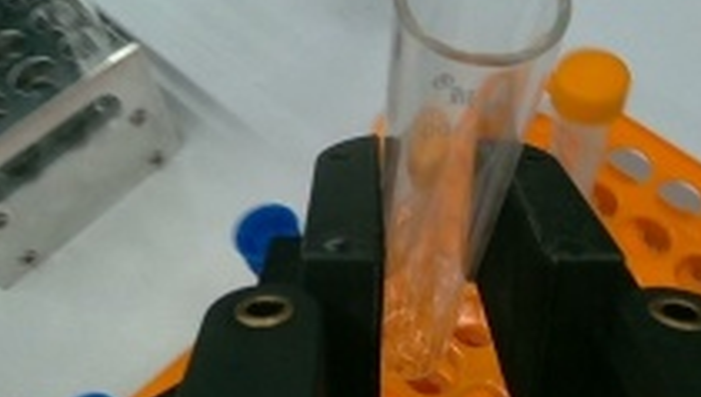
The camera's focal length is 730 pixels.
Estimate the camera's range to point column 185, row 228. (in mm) Looking through the camera, point column 185, row 228 is about 332 millimetres away.
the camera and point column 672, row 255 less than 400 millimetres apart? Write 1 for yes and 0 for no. 1
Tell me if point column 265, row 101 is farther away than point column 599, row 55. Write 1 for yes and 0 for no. 1
